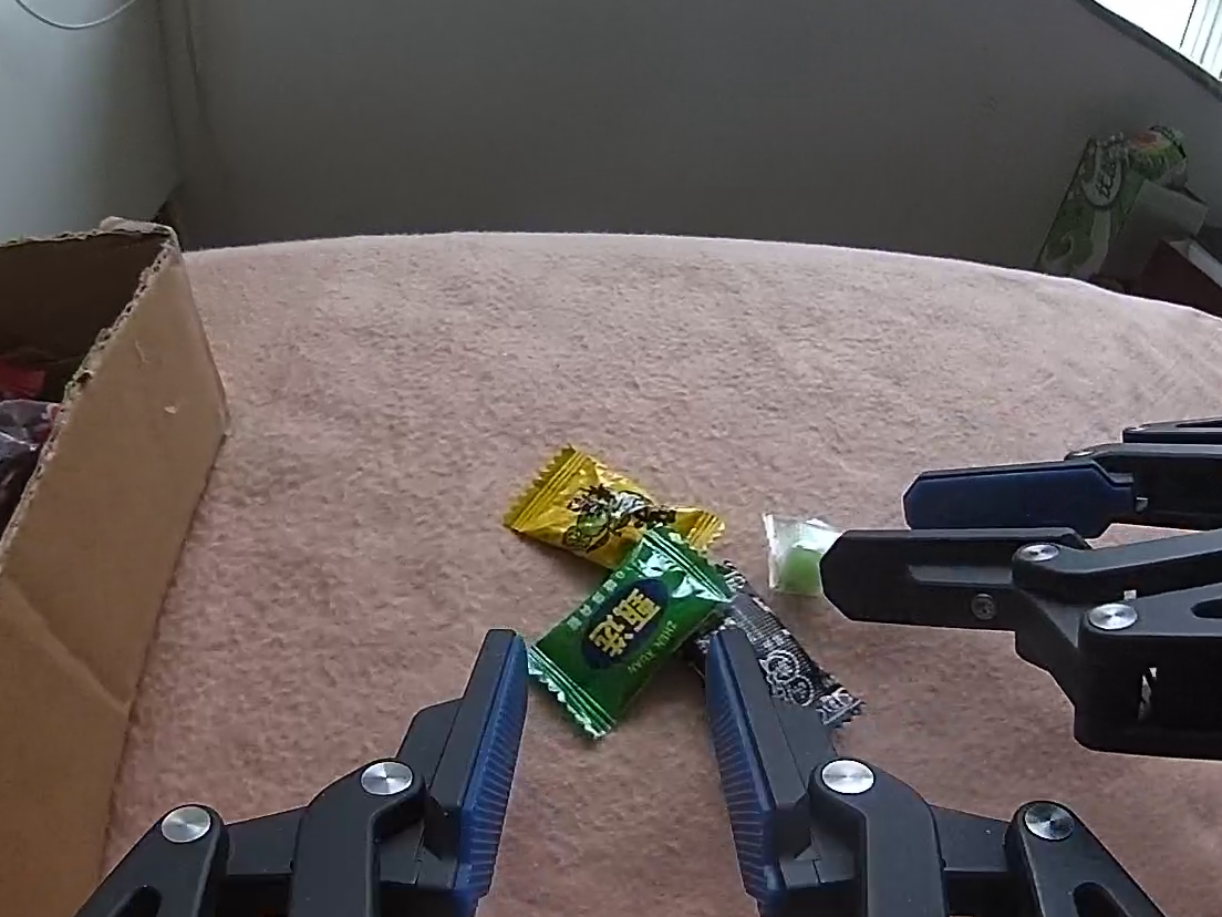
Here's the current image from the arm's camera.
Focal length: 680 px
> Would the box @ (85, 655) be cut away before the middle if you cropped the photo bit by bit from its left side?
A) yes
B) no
A)
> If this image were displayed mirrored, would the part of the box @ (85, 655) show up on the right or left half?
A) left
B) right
B)
